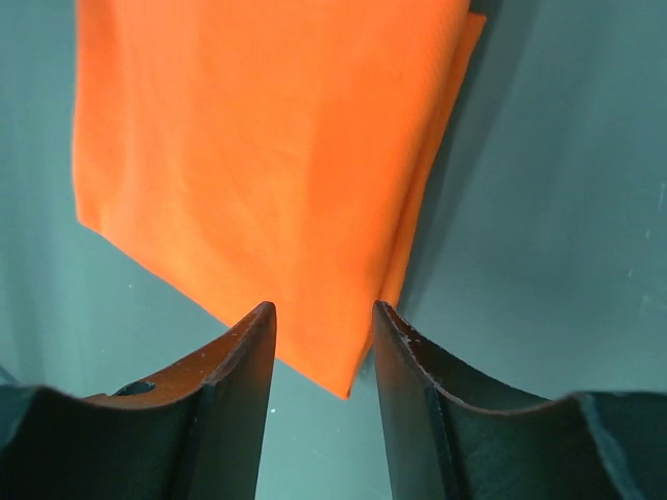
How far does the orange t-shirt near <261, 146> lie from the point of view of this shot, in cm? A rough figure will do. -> 18cm, roughly.
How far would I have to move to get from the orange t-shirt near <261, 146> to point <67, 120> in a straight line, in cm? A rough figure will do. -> Just about 22cm.
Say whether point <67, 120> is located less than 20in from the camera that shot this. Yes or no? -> yes
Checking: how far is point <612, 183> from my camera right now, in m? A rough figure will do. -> Close to 0.14m.
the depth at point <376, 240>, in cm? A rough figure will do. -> I'd say 16cm.
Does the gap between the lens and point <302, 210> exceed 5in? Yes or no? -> yes
